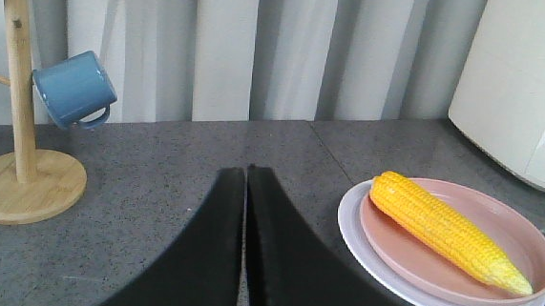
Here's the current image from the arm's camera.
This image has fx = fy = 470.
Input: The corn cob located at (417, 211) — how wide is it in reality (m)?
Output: 0.049 m.
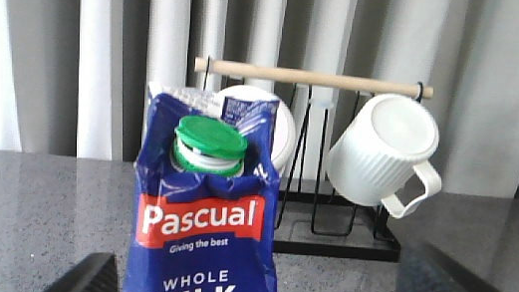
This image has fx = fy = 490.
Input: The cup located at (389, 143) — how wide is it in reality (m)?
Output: 0.099 m.
